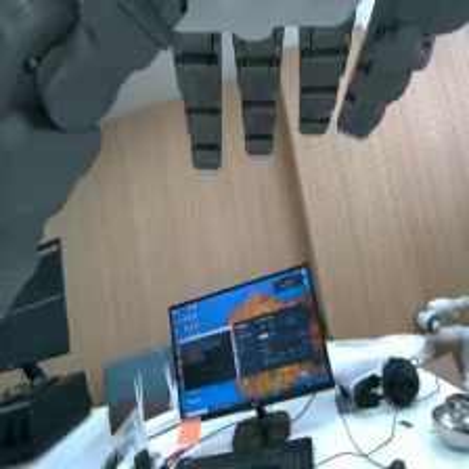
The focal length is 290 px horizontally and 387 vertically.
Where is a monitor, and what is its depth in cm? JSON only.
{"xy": [258, 342], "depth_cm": 101.6}
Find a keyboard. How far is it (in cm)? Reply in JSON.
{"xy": [296, 453], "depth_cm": 81.9}
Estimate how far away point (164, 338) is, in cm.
275.5
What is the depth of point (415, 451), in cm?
71.5
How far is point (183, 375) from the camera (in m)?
1.055
